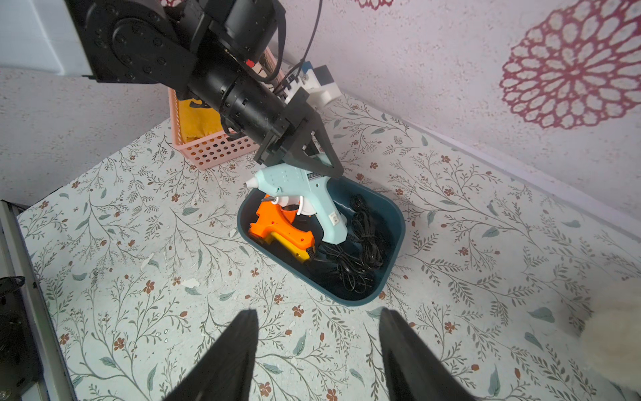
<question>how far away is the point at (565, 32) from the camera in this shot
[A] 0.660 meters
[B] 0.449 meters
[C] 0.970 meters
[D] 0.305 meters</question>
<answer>D</answer>
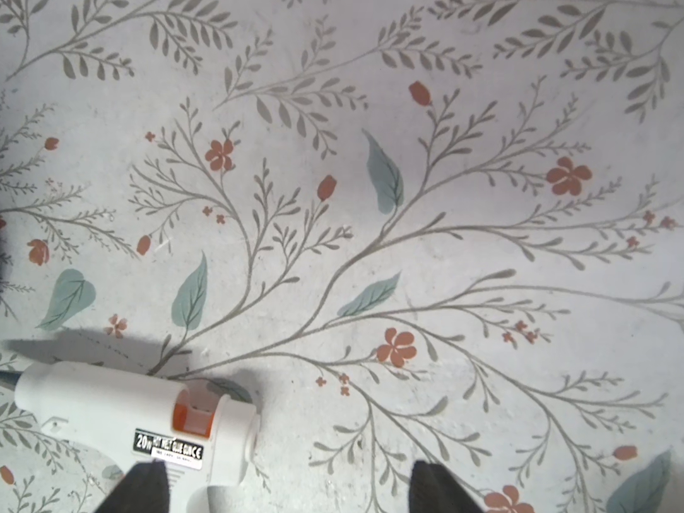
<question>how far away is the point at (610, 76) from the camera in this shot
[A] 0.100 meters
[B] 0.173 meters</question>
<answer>B</answer>
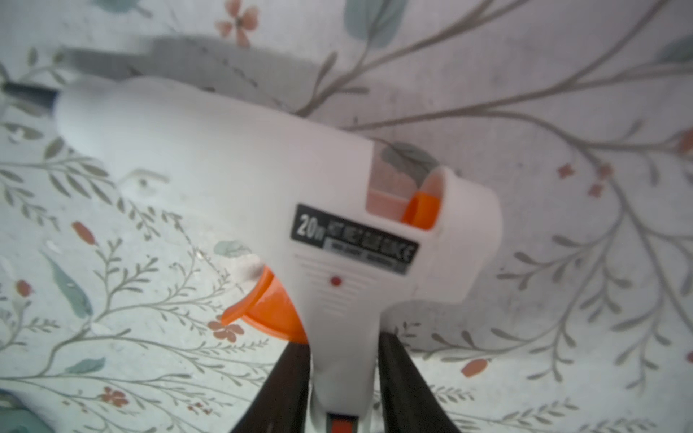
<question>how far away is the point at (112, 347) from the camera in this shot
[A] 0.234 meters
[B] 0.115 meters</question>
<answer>B</answer>
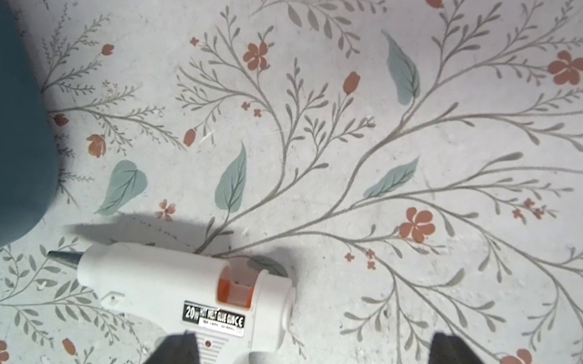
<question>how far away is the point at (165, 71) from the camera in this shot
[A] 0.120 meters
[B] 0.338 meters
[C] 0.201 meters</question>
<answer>C</answer>
